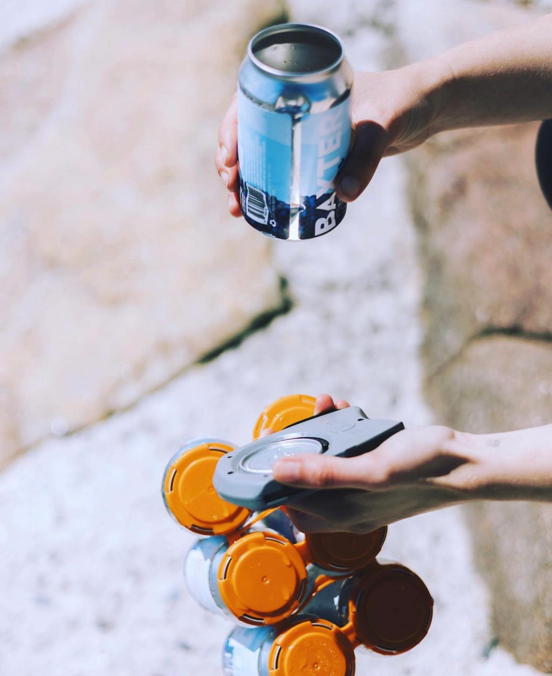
**Question:** teleop here, will the aluminum can at (292, 131) fit between the pads at 10 cm open?
A. Yes
B. No
**Answer:** A

**Question:** I'm about to grab the orange plastic cap at (262, 578). How wide is it?
A. 3 cm
B. 28 cm
C. 6 cm
D. 13 cm
**Answer:** C

**Question:** Give me the width of the orange lid on can at (200, 491), please.
A. 47 cm
B. 24 cm
C. 12 cm
D. 6 cm
**Answer:** D

